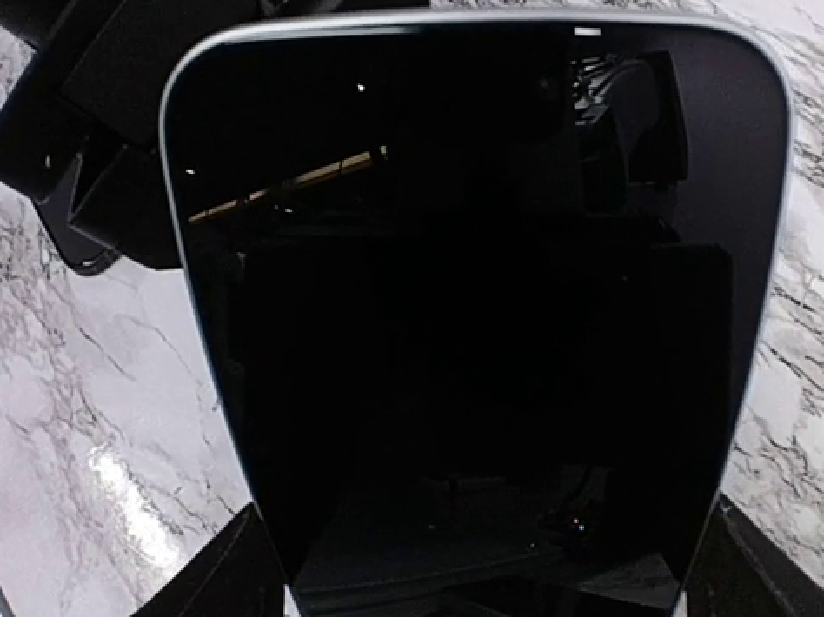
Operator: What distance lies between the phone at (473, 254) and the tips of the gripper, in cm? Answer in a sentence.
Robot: The phone at (473, 254) is 5.6 cm away.
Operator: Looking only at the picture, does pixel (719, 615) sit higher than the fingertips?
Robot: No.
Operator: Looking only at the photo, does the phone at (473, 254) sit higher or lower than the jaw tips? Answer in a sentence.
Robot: The phone at (473, 254) is higher in the photo.
